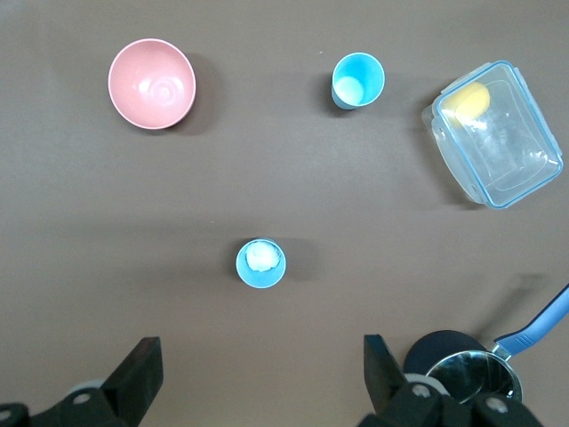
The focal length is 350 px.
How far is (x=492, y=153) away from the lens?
1.780 ft

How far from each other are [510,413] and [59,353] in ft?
2.44

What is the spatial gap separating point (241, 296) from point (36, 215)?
385 mm

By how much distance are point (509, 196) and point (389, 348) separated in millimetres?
333

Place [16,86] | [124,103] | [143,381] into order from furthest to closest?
[16,86] → [124,103] → [143,381]

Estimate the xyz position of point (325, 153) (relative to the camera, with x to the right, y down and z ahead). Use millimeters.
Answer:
(67, -105, 588)

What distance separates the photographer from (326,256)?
0.61 meters

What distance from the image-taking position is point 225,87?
574 millimetres

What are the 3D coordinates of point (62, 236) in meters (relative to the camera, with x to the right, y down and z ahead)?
(-0.394, 0.037, 0.600)

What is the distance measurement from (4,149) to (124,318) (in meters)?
0.36

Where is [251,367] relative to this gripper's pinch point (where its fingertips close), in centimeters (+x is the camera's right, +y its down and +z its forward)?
(-5.5, 22.2, 46.7)

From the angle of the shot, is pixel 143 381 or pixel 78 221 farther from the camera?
pixel 78 221

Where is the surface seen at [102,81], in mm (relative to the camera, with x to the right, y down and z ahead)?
(-308, -224, 571)

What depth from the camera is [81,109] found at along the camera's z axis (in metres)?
0.58

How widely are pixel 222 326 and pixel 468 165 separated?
0.49 m

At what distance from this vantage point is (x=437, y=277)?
615mm

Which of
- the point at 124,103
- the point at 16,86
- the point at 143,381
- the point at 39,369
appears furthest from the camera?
the point at 39,369

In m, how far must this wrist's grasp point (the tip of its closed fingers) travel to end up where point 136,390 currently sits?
0.06

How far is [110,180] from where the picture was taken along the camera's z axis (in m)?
0.59

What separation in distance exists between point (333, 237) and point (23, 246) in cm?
54.8

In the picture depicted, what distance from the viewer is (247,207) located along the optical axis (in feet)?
1.96

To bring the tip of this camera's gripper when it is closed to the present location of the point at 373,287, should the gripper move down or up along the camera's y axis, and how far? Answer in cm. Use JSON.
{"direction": "down", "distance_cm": 7.1}

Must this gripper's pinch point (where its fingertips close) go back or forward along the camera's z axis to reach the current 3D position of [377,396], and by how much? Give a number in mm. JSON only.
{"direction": "back", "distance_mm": 37}

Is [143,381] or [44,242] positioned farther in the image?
[44,242]

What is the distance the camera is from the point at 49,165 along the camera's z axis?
1.923 ft

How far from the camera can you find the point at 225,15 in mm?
561
